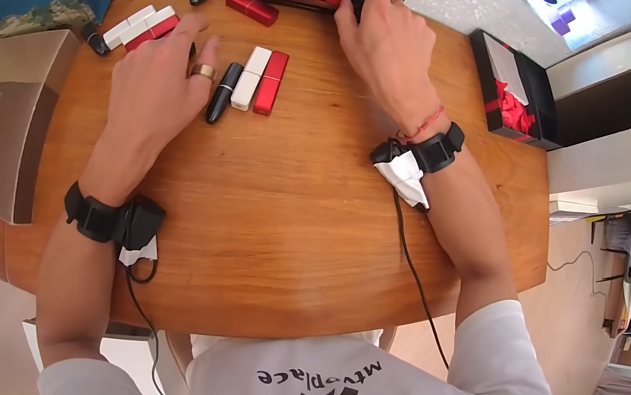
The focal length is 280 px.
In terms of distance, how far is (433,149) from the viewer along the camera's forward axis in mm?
258

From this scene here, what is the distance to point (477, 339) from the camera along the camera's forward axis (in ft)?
0.719

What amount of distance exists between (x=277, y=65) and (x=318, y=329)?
305 millimetres

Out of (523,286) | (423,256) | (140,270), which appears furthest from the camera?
(523,286)

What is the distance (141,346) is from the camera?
403 mm

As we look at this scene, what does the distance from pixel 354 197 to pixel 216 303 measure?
19.6cm

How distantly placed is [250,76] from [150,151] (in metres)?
0.136

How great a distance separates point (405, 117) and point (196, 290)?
10.98 inches

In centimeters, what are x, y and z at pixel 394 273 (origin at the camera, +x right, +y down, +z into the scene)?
(9.9, 9.6, 32.6)

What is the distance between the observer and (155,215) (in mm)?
223

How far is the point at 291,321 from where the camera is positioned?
288 millimetres

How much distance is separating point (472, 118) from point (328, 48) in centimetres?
25.4

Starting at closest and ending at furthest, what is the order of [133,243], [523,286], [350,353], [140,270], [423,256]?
[133,243] → [140,270] → [350,353] → [423,256] → [523,286]

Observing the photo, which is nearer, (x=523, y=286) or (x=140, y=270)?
(x=140, y=270)

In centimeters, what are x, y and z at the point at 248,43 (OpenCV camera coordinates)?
(-8.5, -19.1, 29.7)

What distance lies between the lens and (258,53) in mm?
276

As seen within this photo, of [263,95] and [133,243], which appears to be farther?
[263,95]

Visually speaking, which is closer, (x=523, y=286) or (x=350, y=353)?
(x=350, y=353)

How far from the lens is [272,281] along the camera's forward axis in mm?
285

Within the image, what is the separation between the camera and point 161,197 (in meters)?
0.260

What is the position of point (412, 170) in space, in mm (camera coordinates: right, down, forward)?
(105, -29, 283)

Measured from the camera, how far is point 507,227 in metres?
0.402

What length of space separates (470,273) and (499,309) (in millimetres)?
68
